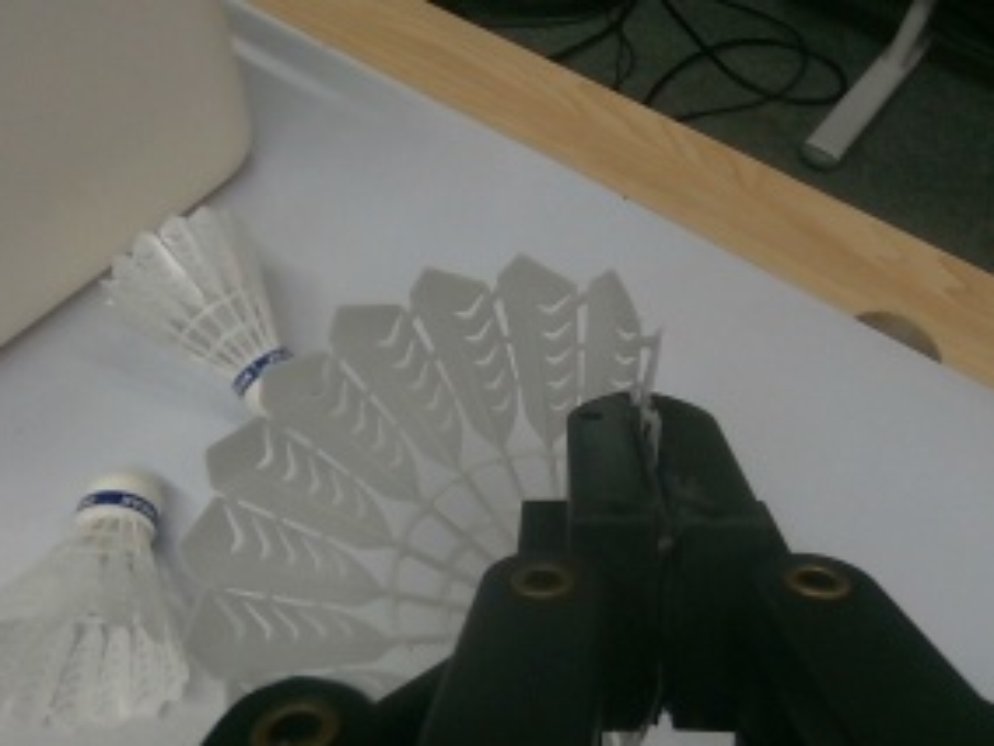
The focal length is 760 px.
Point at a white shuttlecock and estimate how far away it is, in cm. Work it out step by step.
Pixel: (68, 656)
Edges: (30, 570), (173, 698)
Size in pixels = √((173 - 30)² + (698 - 570)²) = 192 px
Physical size ≈ 5.9 cm
Depth = focal length · physical size / size in pixels = 760 · 5.9 / 192 = 23.4 cm
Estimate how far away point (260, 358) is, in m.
0.286
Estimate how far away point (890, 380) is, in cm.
34.5
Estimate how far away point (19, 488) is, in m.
0.279
